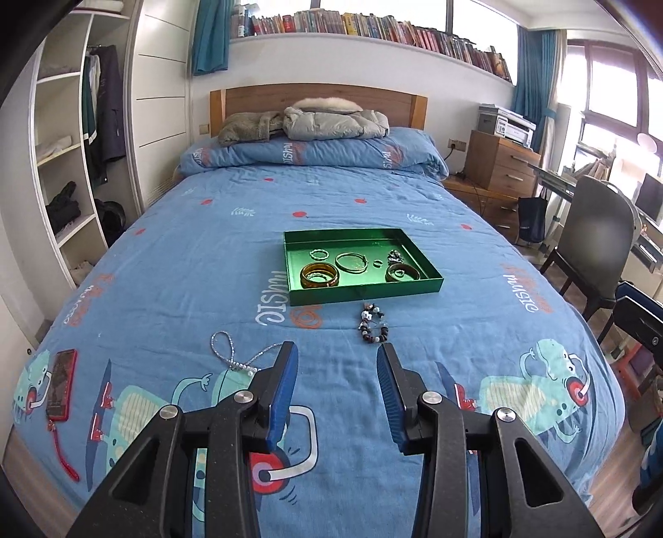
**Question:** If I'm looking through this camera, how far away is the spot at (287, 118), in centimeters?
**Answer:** about 116.3 cm

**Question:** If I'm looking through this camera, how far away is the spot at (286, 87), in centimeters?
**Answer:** about 136.1 cm

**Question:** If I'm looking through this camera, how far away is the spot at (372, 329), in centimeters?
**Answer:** about 40.5 cm

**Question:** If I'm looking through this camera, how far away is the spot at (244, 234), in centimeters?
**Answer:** about 62.7 cm

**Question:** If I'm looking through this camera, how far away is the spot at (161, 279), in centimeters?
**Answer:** about 47.0 cm

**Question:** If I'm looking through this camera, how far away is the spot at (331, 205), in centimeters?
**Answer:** about 81.8 cm

